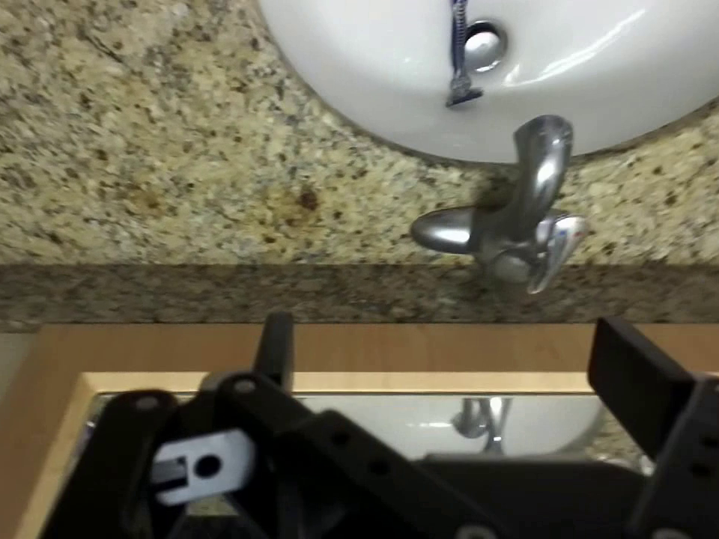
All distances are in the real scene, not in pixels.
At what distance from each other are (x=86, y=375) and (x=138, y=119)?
215 millimetres

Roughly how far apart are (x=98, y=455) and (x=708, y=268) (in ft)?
2.023

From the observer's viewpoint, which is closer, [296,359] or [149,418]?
[149,418]

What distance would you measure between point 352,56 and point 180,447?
376mm

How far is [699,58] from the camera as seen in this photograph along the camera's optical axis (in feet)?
1.417

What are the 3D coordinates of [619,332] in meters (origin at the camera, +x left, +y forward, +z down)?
(-0.069, 0.148, 0.017)

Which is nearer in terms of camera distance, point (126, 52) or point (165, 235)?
point (126, 52)

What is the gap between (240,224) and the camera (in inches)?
20.56

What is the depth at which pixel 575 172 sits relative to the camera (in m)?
0.492

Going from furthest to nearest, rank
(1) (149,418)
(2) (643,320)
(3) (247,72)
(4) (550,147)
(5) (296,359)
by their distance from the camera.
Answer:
(2) (643,320) → (5) (296,359) → (3) (247,72) → (4) (550,147) → (1) (149,418)

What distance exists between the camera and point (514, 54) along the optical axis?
495mm

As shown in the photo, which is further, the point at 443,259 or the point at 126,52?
the point at 443,259

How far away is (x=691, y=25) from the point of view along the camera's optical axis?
43.0 cm

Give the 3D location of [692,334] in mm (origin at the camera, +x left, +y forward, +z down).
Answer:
(-293, 492, 57)

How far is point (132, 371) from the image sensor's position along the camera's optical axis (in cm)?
44.7

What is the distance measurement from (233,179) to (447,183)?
192 mm

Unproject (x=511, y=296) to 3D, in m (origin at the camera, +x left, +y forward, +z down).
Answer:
(-0.141, 0.515, 0.025)

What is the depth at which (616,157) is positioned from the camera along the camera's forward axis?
19.03 inches

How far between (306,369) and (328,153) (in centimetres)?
18.5

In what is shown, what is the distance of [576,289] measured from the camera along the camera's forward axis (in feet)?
1.772

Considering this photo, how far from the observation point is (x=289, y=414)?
0.103 meters

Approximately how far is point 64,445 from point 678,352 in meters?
0.502

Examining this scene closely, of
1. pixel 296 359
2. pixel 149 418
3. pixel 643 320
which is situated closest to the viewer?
pixel 149 418
